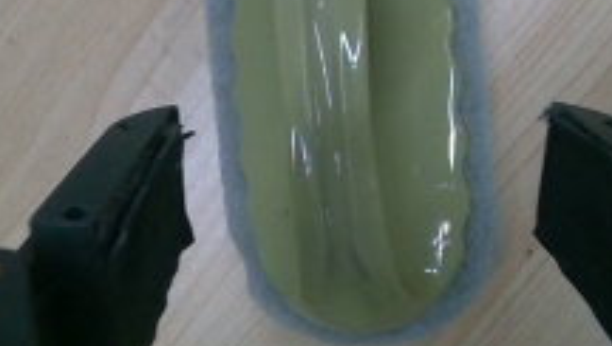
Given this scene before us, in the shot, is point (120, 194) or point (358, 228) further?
point (358, 228)

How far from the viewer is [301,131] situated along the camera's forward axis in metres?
0.157

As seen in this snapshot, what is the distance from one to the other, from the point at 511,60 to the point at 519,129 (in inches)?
0.82

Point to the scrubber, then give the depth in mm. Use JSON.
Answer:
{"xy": [344, 114], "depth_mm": 153}

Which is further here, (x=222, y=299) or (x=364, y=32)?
(x=222, y=299)

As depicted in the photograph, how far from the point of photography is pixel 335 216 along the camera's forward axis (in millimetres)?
159

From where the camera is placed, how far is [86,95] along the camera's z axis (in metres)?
0.213

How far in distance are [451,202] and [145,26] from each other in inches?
4.60

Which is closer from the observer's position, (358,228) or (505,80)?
(358,228)

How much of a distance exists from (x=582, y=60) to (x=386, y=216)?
0.256 ft

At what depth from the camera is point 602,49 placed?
0.590ft

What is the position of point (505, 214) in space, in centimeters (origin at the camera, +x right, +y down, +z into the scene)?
(6.1, 1.2, 19.2)

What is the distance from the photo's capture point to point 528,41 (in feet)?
0.603

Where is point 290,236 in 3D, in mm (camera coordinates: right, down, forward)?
(-4, 16, 164)

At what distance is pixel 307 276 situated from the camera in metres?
0.165

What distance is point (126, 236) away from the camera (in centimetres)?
7.6

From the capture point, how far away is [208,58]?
8.00 inches

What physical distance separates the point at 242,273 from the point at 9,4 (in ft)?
0.413
